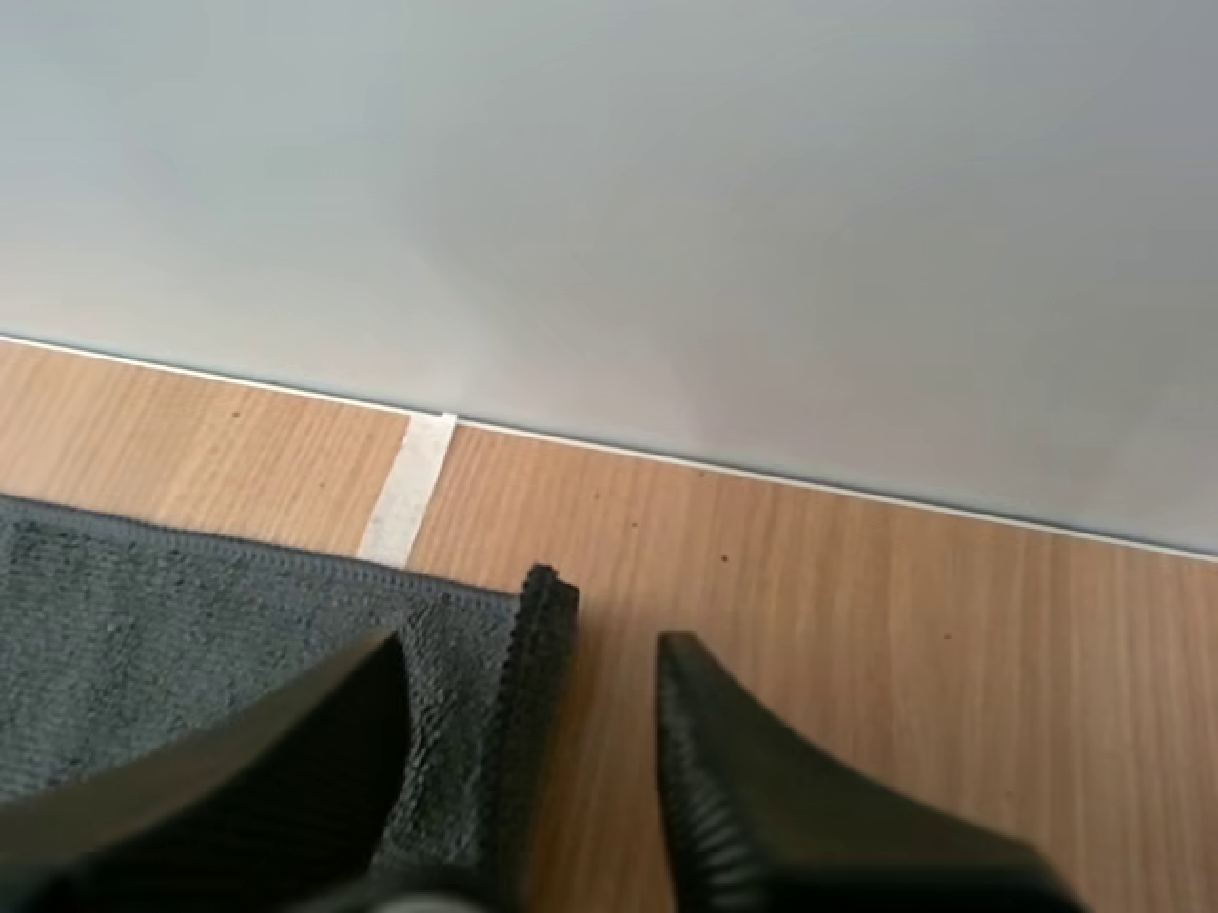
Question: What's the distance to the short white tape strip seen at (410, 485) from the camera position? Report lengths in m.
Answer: That's 0.167 m.

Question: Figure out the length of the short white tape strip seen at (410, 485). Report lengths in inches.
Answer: That's around 1.4 in.

